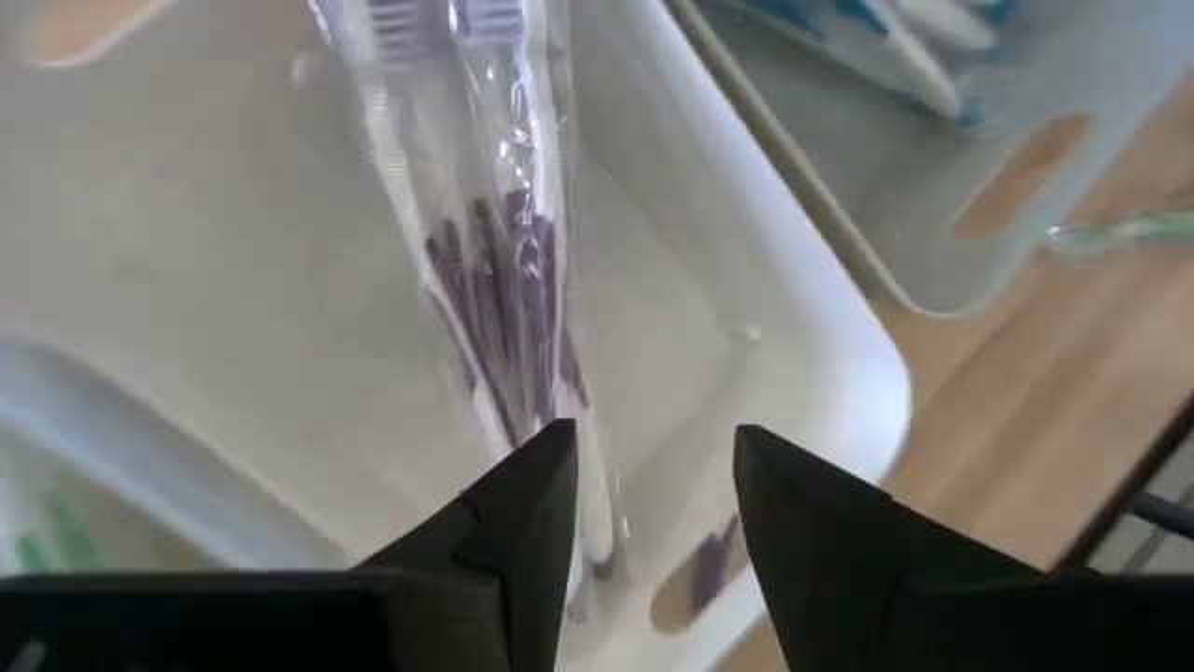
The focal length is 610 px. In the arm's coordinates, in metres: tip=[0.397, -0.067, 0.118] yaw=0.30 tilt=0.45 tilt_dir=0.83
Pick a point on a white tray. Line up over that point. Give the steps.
White tray: at (784, 336)
Where the gripper would land: (572, 395)
Offset right in the image ≈ 0.077 m
Offset up in the image ≈ 0.010 m
Image right, in the arm's axes = (cos(yaw), sin(yaw)) = (cos(0.30), sin(0.30)) = (0.955, 0.296)
Image up, in the arm's axes = (-sin(yaw), cos(yaw)) = (-0.296, 0.955)
Move = offset right × image right + offset up × image up = 0.077 × (0.955, 0.296) + 0.010 × (-0.296, 0.955) = (0.071, 0.032) m
Goal = tip + move = (0.397, -0.067) + (0.071, 0.032) = (0.468, -0.035) m
Distance to move = √(0.071² + 0.032²) = 0.078 m
Lined up to begin with (within 0.02 m)? 0.078 ≥ 0.02, so no
